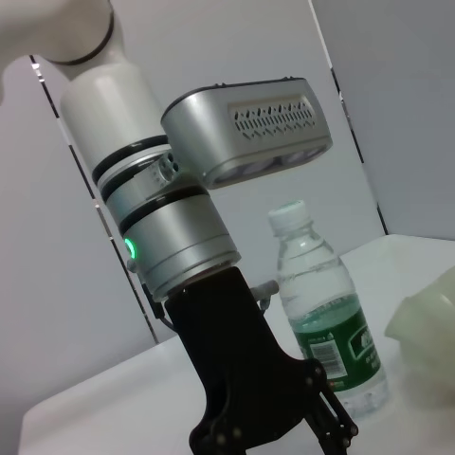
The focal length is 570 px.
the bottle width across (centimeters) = 6
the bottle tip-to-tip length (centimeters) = 18
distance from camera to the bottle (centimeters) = 45
